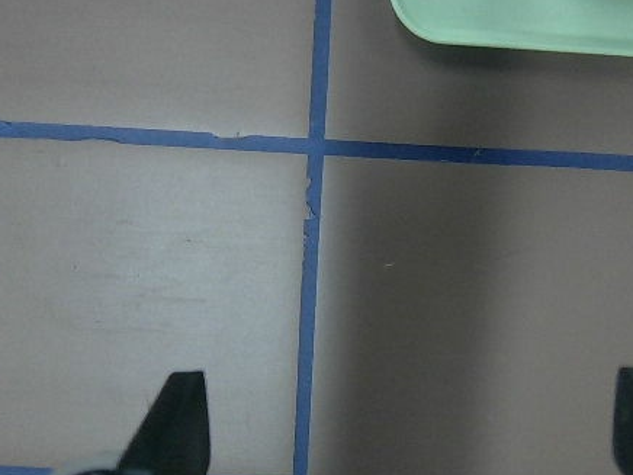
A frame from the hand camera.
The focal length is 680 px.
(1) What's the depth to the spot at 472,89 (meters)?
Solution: 0.404
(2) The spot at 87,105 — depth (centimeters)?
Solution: 41.9
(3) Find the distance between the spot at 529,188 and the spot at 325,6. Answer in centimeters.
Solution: 16.6
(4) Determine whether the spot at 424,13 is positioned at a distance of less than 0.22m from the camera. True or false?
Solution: False.
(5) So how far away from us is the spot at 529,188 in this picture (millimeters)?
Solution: 417
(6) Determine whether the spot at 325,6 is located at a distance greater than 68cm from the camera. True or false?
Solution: False.
